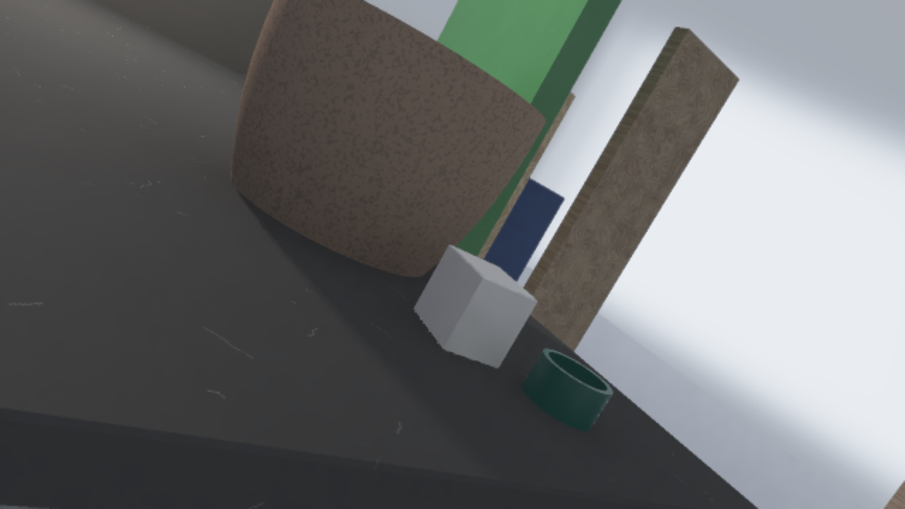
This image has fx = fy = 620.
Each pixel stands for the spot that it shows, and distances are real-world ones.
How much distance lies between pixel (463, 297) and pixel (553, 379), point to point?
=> 7 cm.
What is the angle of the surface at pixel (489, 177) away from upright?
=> 6 deg.
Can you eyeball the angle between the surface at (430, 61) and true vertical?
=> 1 deg.
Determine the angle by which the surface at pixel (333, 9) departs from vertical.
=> 0 deg.
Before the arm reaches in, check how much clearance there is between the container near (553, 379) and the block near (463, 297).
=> 2 cm.
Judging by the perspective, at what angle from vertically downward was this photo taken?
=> 81 deg.
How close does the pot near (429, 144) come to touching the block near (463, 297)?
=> 5 cm.
